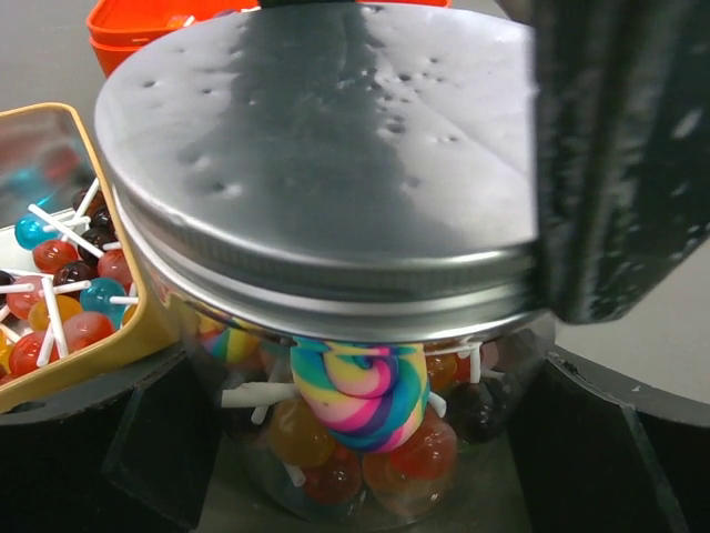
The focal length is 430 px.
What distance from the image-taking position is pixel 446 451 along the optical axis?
0.285 ft

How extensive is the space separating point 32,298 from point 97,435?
0.333 feet

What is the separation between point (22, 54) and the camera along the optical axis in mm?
312

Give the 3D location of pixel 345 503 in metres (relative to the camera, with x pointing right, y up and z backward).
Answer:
(-0.004, -0.055, -0.100)

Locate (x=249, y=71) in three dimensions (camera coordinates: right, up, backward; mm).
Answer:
(-18, 31, -69)

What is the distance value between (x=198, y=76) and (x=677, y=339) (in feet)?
0.570

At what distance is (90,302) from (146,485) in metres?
0.081

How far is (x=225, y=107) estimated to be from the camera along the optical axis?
0.204ft

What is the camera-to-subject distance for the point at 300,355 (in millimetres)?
62

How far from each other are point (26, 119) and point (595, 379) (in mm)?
198

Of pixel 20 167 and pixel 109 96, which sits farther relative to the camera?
pixel 20 167

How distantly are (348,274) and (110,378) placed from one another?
7.1cm

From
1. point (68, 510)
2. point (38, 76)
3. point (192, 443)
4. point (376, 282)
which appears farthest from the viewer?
point (38, 76)

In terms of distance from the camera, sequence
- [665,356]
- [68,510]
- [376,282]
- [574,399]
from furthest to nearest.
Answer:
[665,356], [574,399], [68,510], [376,282]

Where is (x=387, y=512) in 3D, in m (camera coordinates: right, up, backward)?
(0.006, -0.059, -0.103)

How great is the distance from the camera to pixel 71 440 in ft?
0.212

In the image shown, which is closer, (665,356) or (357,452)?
(357,452)

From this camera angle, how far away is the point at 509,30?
79mm

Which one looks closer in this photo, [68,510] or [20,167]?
[68,510]

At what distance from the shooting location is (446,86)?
0.215 ft

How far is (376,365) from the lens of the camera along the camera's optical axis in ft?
0.203

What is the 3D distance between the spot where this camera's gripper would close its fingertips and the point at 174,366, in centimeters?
6.7

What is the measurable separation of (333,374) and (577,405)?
5.4 centimetres

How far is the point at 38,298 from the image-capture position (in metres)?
0.144

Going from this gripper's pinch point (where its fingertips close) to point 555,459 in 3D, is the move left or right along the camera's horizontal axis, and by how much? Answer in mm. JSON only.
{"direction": "right", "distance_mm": 43}

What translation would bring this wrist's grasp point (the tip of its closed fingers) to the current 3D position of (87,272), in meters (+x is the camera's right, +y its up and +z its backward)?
(-0.098, 0.017, -0.003)

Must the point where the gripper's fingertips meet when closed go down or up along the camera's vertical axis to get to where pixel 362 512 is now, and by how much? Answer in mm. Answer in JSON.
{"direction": "down", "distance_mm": 40}
